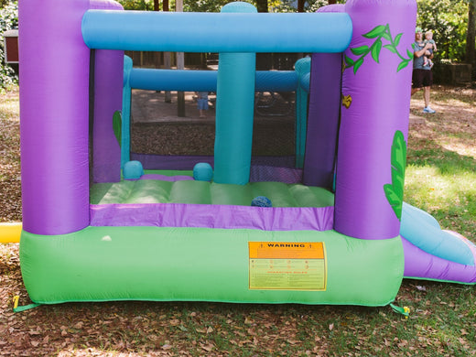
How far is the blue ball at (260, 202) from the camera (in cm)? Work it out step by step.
Edges: (250, 202), (272, 202)
Actual span ≈ 15.7 cm
Span in pixels = 272 − 250 = 22 px
Focal length ≈ 540 px
Depth = focal length × actual span ÷ span in pixels = 540 × 15.7 ÷ 22 = 385.4 cm
